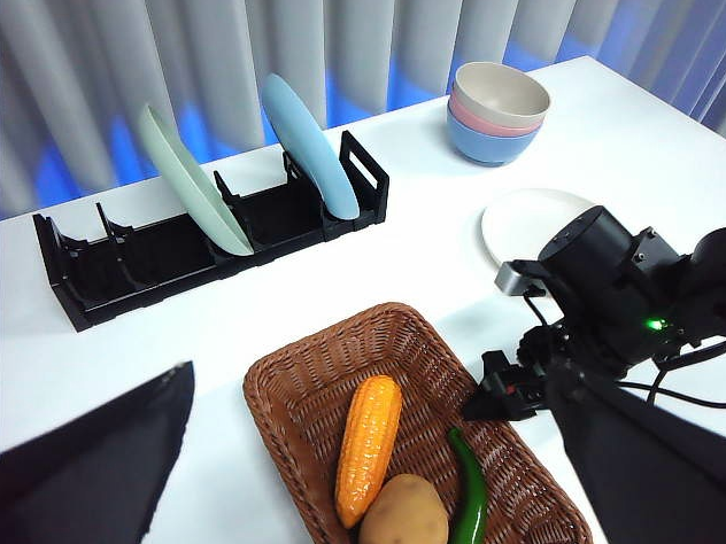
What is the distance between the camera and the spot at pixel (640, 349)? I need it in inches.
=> 14.6 in
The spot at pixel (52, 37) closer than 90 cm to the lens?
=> yes
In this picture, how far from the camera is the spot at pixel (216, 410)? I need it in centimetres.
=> 55.0 cm
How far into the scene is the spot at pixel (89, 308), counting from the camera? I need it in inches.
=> 23.5 in
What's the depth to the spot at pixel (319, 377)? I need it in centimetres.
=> 55.5 cm
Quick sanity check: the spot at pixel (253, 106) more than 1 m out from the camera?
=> no
